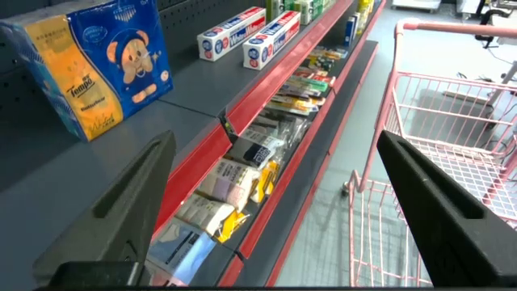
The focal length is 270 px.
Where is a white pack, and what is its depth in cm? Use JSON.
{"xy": [264, 44], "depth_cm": 45.9}
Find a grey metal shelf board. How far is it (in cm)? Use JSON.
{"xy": [60, 170], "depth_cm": 31.8}
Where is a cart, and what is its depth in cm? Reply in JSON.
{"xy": [449, 125], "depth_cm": 169.9}
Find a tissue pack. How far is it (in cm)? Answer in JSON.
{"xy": [89, 44], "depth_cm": 30.2}
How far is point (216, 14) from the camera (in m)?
0.756
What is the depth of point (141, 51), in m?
0.362
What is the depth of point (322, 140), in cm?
145.6
